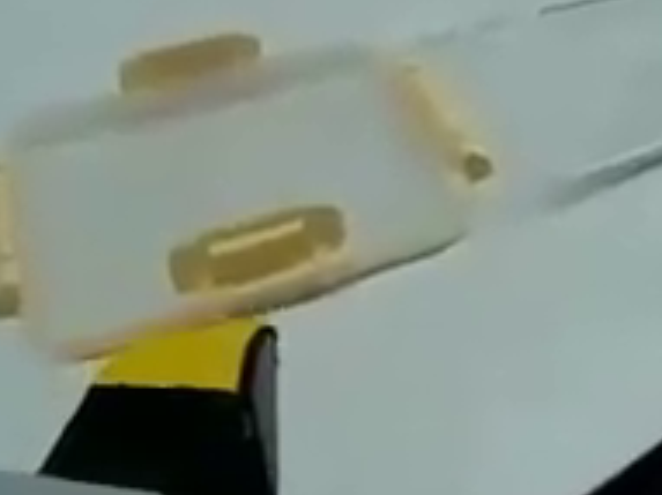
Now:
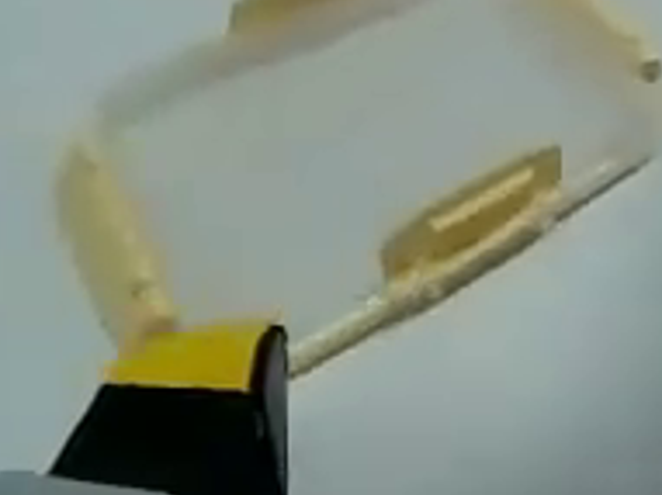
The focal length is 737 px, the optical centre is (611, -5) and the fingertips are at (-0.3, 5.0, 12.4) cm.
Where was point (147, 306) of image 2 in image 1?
[1, 277]
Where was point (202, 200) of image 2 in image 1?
[69, 211]
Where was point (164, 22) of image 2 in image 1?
[88, 72]
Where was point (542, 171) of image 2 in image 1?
[314, 226]
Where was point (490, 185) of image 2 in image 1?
[264, 226]
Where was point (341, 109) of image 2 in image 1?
[197, 162]
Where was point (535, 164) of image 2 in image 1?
[306, 217]
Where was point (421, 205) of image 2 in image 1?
[202, 232]
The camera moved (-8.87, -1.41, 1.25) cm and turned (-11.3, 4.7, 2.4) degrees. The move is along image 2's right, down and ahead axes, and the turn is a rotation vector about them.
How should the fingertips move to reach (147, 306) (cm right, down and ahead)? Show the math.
Same point in image 1: (1, 277)
Lens distortion: too large to triangulate
Depth ~ 16.0 cm
Right of the camera ~ -12.8 cm
Down from the camera ~ 8.6 cm
From the fingertips = (right, down, depth) - fingertips = (-12.8, 8.6, 16.0) - (-0.3, 5.0, 12.4) = (-12.5, 3.6, 3.6) cm
Between the fingers? no
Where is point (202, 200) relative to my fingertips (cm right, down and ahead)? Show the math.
Same point in image 1: (69, 211)
Lens distortion: too large to triangulate
Depth ~ 19.0 cm
Right of the camera ~ -12.3 cm
Down from the camera ~ 6.1 cm
From the fingertips = (right, down, depth) - fingertips = (-12.3, 6.1, 19.0) - (-0.3, 5.0, 12.4) = (-12.0, 1.1, 6.6) cm
Between the fingers? no
